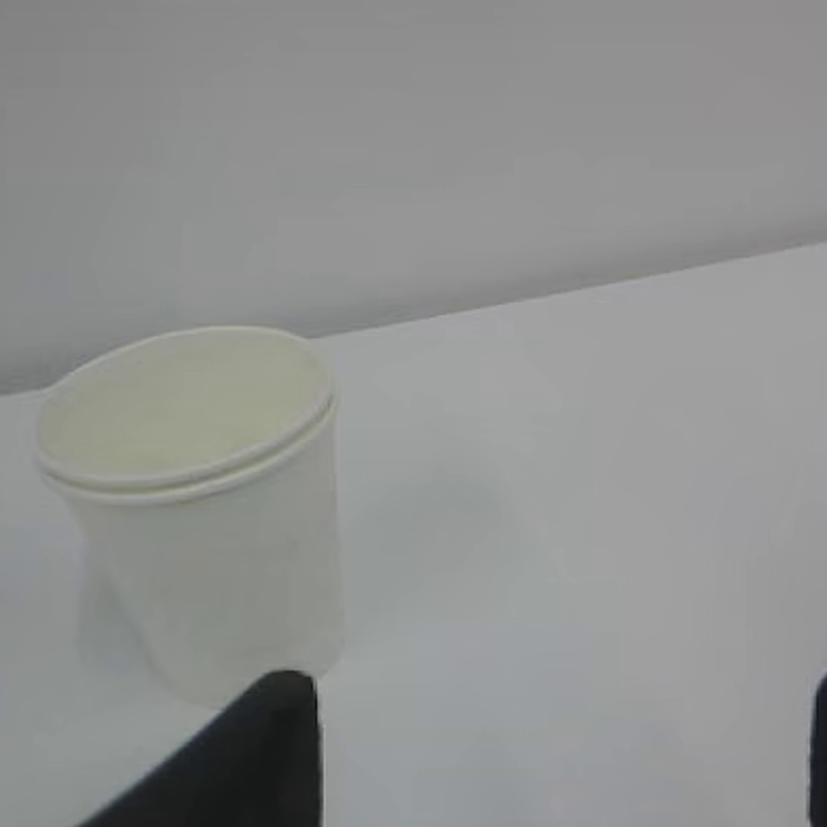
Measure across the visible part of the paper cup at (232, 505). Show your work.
Real size ≈ 6.2 cm
Opposite edges: (89, 553), (334, 473)
Size in the image = √((334 − 89)² + (553 − 473)²) = 258 px
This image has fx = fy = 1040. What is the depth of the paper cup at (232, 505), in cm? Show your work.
Distance from the camera = focal length × real size / size in the image = 1040 × 6.2 / 258 = 25.0 cm
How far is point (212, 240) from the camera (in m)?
0.442
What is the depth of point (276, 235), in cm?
44.9
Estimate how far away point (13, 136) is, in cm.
39.8
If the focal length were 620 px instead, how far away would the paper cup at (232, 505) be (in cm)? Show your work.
Distance from the camera = focal length × real size / size in the image = 620 × 6.2 / 258 = 14.9 cm
